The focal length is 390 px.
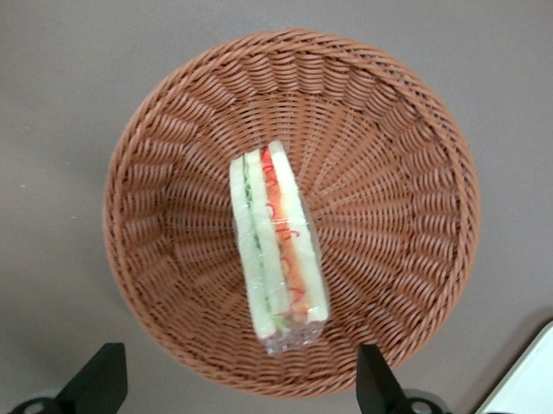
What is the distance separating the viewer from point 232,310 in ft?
1.189

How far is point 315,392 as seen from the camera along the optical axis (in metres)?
0.328

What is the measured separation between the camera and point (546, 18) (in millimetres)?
330

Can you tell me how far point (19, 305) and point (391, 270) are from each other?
1.182ft

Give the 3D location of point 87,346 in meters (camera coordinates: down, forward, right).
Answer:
(0.141, 0.384, -0.190)

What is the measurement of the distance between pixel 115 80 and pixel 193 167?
102 millimetres

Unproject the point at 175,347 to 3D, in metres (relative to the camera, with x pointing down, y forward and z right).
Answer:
(0.118, 0.322, -0.085)

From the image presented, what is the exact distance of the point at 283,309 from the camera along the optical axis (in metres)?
0.242

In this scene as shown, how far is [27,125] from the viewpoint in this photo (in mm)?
350

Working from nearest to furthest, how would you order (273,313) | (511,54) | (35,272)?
(273,313) < (511,54) < (35,272)

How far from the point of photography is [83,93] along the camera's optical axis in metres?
0.345

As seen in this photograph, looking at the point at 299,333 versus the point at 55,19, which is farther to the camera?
the point at 55,19

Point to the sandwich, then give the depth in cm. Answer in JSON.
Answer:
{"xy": [278, 247], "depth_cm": 26.2}

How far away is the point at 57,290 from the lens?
0.375m

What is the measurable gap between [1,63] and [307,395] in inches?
15.38

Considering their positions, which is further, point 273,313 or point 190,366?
point 190,366

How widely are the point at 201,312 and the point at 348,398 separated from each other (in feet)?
0.574

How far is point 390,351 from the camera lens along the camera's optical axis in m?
0.320
